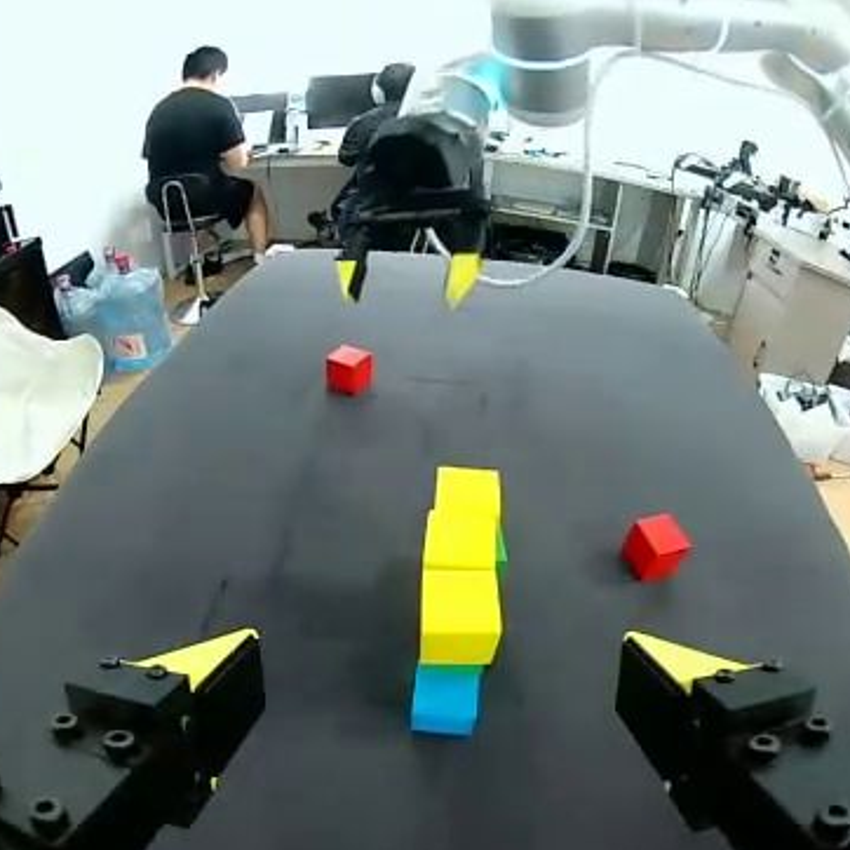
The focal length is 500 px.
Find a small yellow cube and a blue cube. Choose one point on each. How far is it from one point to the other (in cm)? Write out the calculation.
Small yellow cube: pixel (459, 536), depth ≈ 21.4 cm
Blue cube: pixel (444, 705), depth ≈ 21.0 cm
Gap across the image ≈ 8.1 cm
Depth gap = 21.4 - 21.0 = 0.4 cm
Distance = √(gap across the image² + depth gap²) = √(8.1² + 0.4²) = 8.1 cm
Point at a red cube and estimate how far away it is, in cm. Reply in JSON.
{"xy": [658, 543], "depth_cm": 29.1}
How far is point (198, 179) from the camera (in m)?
1.675
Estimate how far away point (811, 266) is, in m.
1.364
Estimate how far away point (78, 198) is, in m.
1.648
